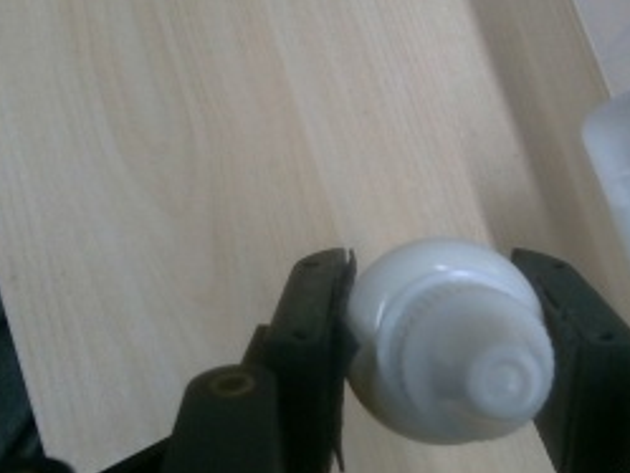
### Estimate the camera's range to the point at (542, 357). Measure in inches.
Depth: 2.5 in.

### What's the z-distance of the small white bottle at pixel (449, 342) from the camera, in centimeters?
Looks like 6.9 cm.

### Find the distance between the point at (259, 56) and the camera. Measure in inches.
7.4 in, roughly.

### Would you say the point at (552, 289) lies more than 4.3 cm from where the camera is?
Yes

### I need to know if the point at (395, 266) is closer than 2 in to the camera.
No

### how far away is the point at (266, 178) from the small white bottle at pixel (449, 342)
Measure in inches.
~4.9 in

